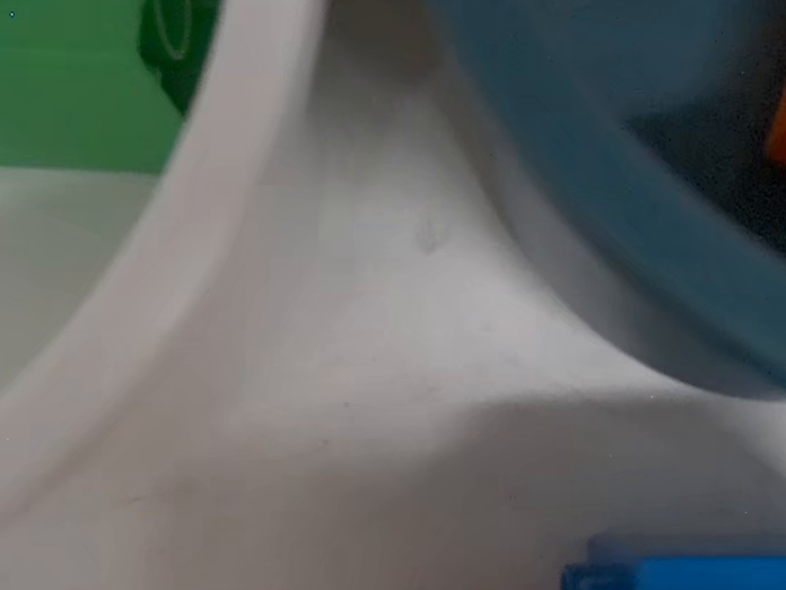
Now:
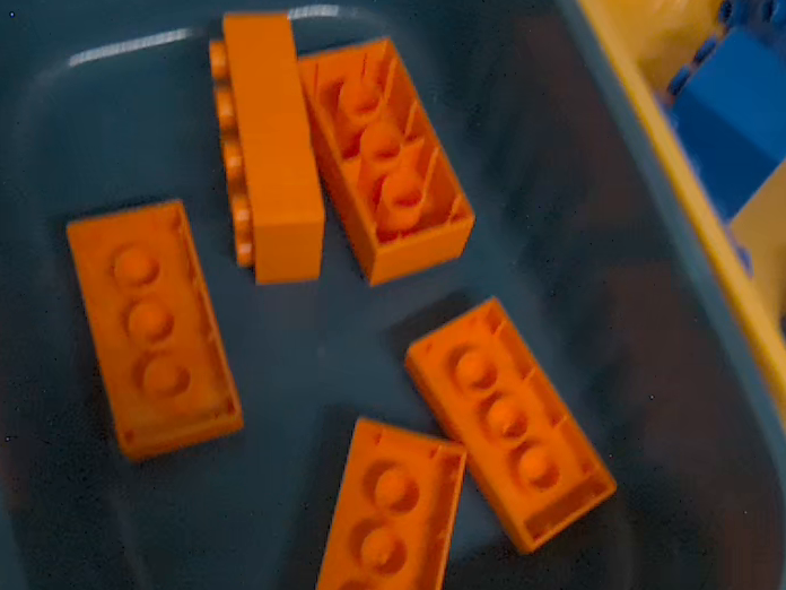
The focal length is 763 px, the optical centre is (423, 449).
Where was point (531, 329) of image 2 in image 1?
out of view
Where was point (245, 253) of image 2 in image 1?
out of view
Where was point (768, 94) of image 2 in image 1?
out of view
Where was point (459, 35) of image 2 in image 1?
out of view
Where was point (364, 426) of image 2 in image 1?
out of view
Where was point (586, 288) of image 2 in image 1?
out of view
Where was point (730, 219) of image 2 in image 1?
out of view
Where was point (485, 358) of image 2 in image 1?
out of view
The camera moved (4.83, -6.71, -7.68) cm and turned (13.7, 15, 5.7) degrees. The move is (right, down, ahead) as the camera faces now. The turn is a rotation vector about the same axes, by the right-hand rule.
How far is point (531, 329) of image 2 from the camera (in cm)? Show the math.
Same point in image 1: out of view, so can't triangulate
Estimated depth: about 23.9 cm
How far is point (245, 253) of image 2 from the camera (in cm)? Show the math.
Same point in image 1: out of view, so can't triangulate
Estimated depth: about 22.0 cm
